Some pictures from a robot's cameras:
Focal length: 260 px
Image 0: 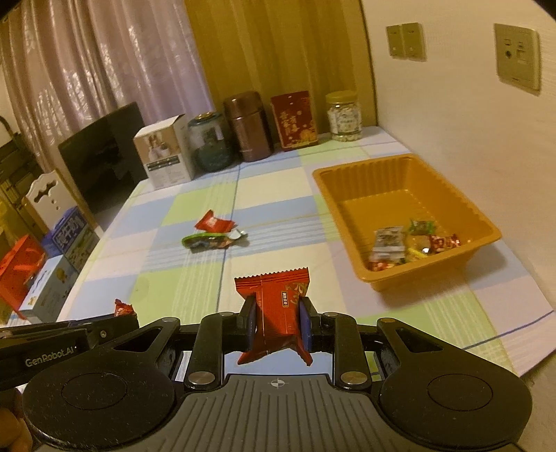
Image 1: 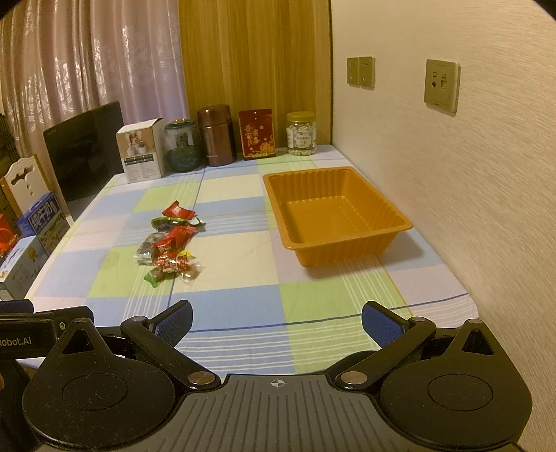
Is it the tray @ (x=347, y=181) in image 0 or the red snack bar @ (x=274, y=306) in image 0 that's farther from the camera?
tray
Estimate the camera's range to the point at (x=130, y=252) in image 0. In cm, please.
51.3
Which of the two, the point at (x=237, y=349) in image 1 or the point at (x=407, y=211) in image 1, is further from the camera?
point at (x=407, y=211) in image 1
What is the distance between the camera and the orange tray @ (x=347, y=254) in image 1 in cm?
40.6
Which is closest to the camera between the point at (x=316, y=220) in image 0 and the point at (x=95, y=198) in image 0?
point at (x=316, y=220) in image 0
